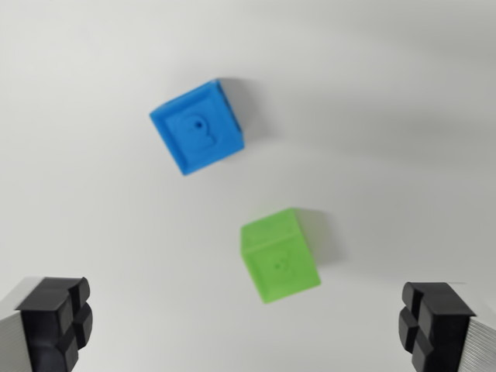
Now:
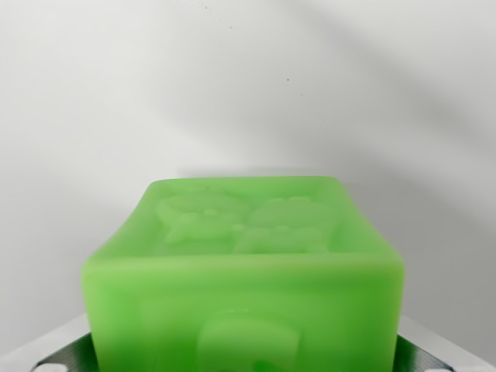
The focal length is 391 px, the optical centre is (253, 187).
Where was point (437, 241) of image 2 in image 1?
[343, 217]
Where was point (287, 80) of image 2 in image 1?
[270, 186]
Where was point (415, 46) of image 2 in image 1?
[306, 162]
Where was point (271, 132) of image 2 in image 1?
[271, 203]
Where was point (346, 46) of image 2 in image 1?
[284, 170]
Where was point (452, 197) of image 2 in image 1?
[341, 201]
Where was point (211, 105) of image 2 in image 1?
[248, 202]
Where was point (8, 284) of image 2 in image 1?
[201, 283]
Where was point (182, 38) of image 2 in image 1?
[232, 186]
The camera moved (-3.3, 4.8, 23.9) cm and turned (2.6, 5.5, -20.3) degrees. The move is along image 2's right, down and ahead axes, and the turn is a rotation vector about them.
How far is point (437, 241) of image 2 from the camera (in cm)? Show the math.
Match in image 1: (343, 217)
Lens distortion: small
Corrected for the turn = (343, 217) rotated by (-2.6, -5.5, 20.3) degrees = (287, 257)
Parallax in x = 287 - 437 = -150 px
Pixels from centre = 287 - 253 = 34 px
Depth = (focal length * move right - pixels from centre * move ahead) / parallax = (391 * (-3.3) - 34 * 23.9) / (-150) = (-1290.3 - 812.6) / (-150) = -2102.9 / (-150) = 14.0 cm
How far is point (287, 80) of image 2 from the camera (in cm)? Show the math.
Match in image 1: (270, 186)
Lens distortion: small
Corrected for the turn = (270, 186) rotated by (-2.6, -5.5, 20.3) degrees = (229, 203)
Parallax in y = 203 - 80 = 123 px
Pixels from centre = 203 - 187 = 16 px
Depth = (focal length * move down - pixels from centre * move ahead) / parallax = (391 * 4.8 - 16 * 23.9) / 123 = (1876.8 - 382.4) / 123 = 1494.4 / 123 = 12.1 cm
